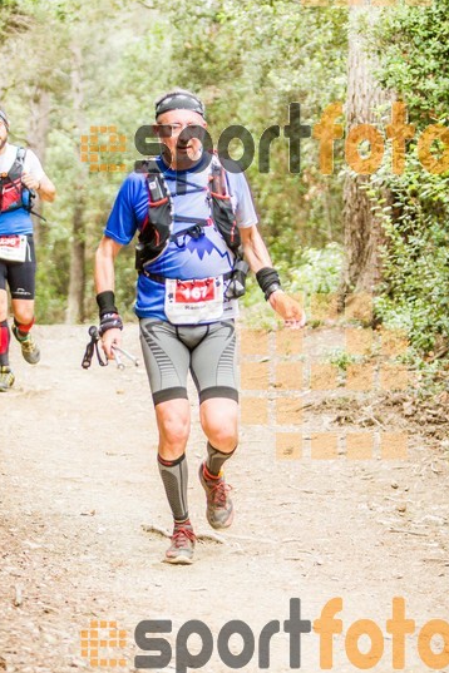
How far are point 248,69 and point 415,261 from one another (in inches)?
969

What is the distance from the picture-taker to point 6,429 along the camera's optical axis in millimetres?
17872

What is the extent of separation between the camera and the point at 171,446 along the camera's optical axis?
1093 centimetres

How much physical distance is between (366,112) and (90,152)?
126ft

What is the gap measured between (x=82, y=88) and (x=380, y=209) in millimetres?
41834

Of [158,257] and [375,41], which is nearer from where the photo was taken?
[158,257]

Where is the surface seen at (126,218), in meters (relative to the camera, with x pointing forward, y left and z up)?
(10.83, 0.54, 0.65)

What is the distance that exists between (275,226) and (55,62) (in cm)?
967

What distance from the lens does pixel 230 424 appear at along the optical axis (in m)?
11.0

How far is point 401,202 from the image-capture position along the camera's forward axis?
20475 mm

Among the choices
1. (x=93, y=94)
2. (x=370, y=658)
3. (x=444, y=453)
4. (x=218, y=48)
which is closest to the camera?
(x=370, y=658)

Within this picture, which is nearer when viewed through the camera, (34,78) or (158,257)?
(158,257)

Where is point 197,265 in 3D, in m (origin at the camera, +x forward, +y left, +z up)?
(10.79, 0.15, 0.39)

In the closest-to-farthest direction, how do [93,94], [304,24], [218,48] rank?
[304,24], [218,48], [93,94]

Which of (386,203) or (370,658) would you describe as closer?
(370,658)

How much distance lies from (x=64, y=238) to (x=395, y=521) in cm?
5965

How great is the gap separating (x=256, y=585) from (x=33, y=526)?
82.4 inches

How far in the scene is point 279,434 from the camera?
1830cm

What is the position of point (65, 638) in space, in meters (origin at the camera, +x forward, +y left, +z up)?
(8.35, 0.67, -1.28)

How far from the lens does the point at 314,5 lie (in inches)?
1311

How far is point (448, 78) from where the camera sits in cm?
1843

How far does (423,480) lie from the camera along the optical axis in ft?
48.5

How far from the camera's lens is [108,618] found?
29.7ft
